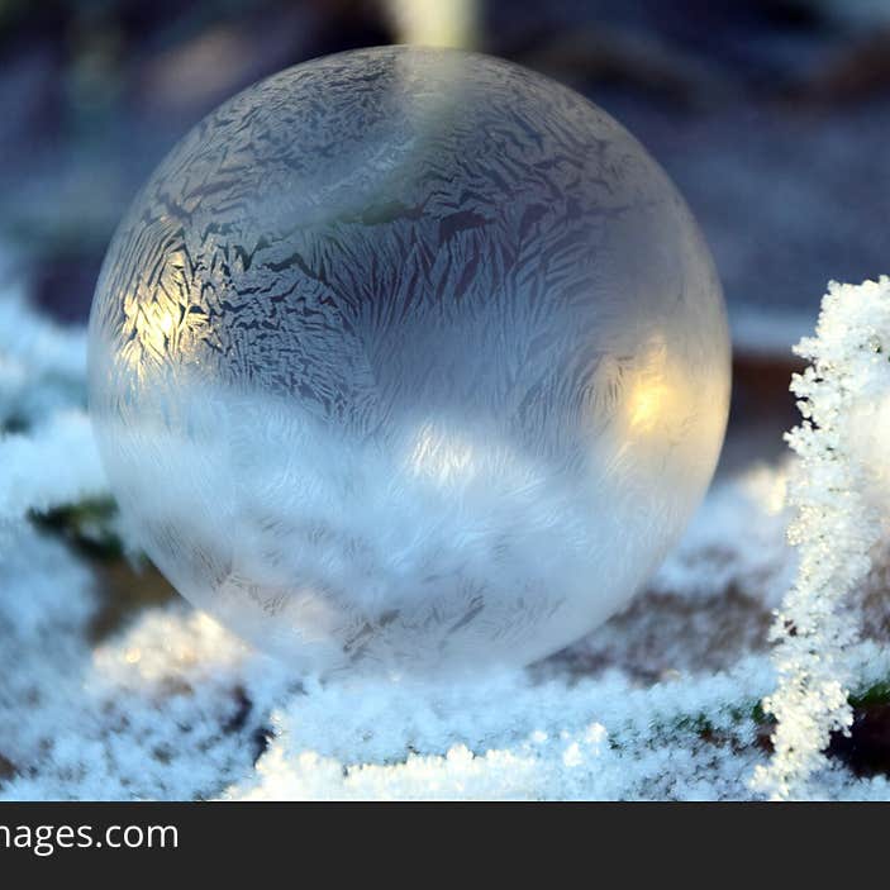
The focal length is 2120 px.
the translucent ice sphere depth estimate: 14.5 centimetres
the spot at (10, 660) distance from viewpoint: 17.5 centimetres
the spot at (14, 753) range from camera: 16.6 centimetres
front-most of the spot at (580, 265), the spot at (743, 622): the spot at (580, 265)
